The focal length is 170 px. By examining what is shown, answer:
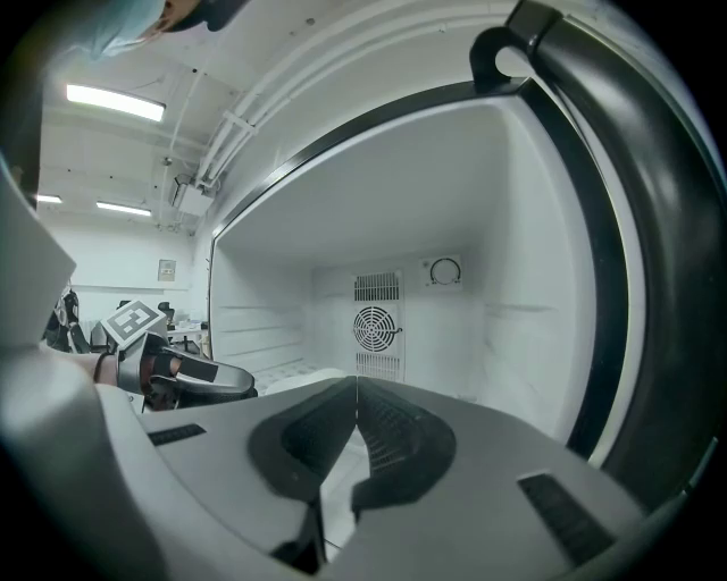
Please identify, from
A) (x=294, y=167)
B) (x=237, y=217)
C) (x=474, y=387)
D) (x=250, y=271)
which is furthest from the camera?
(x=250, y=271)

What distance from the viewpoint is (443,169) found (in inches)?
3.92

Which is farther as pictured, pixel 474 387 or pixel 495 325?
pixel 474 387

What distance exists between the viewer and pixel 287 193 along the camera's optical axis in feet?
0.44

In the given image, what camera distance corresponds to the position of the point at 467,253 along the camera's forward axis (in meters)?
0.22

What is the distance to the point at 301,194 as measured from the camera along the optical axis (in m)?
0.14

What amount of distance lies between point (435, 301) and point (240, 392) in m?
0.28

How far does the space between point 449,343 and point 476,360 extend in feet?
0.15

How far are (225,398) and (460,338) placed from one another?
30.1 cm

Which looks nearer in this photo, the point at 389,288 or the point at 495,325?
the point at 495,325

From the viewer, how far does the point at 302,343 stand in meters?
0.37

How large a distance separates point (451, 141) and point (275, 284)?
336mm

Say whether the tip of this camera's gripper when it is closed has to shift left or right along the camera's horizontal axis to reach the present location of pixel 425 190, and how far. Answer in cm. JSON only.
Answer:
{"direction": "right", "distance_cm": 6.3}

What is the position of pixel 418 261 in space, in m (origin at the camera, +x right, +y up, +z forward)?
(0.097, 0.047, 0.264)

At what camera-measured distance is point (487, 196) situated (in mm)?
113

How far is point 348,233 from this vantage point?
0.22m

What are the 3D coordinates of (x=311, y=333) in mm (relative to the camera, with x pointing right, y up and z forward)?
(-106, -97, 379)

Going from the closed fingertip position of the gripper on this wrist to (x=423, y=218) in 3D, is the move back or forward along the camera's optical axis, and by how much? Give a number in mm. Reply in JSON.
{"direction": "forward", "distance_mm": 64}

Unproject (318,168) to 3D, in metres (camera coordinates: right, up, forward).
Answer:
(-0.029, 0.089, 0.108)

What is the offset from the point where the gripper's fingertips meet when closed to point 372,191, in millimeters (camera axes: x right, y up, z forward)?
(19, 137, 26)

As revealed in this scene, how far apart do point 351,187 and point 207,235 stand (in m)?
3.61

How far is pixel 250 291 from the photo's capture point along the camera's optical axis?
275 mm

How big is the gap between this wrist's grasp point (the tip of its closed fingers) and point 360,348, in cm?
21.1

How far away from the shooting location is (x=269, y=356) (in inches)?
11.75

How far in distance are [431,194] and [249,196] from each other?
0.19 meters

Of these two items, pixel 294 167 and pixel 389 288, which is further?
pixel 389 288

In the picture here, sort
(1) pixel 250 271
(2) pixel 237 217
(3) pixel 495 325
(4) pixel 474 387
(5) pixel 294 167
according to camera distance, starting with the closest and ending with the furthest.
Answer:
1. (5) pixel 294 167
2. (3) pixel 495 325
3. (2) pixel 237 217
4. (4) pixel 474 387
5. (1) pixel 250 271
